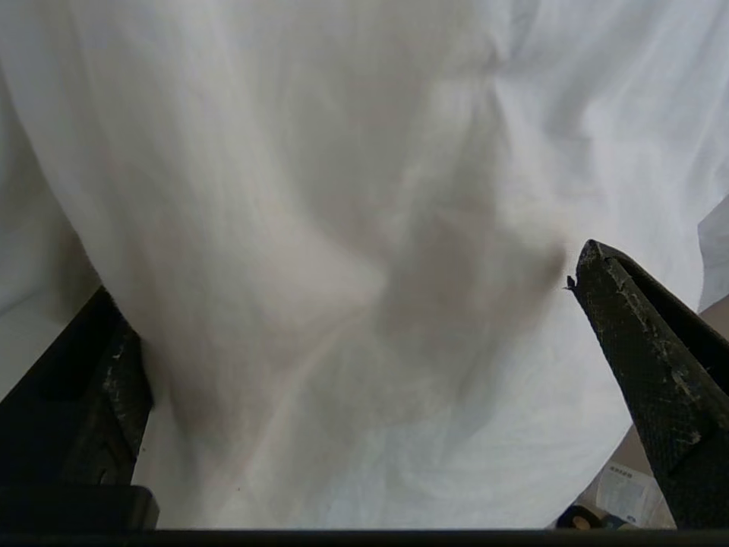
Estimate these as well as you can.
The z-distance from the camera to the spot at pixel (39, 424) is 6.8 cm.
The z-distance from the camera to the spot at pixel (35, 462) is 6.3 cm.
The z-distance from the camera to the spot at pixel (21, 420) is 6.8 cm.
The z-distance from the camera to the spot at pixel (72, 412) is 7.0 cm.
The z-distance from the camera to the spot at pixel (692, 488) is 8.1 cm.
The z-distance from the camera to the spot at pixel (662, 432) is 8.9 cm.
